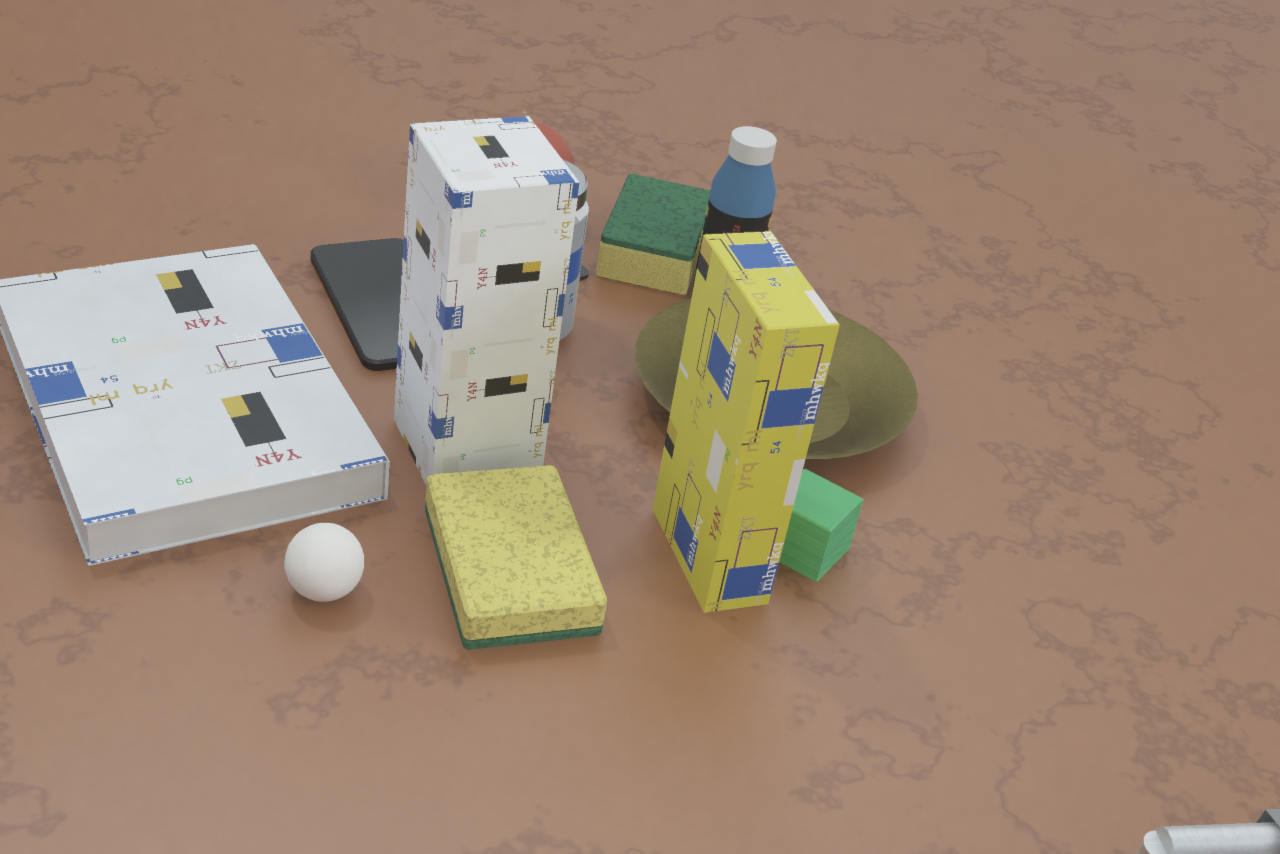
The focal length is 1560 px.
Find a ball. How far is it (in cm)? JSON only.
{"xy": [324, 562], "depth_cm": 77.2}
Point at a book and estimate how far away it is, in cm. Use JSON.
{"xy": [183, 401], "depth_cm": 86.7}
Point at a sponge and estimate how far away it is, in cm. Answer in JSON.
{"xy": [513, 557], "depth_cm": 80.6}
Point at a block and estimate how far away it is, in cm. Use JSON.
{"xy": [819, 526], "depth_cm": 84.1}
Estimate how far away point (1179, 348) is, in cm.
112.0
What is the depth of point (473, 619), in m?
0.770
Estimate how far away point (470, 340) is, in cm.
81.8
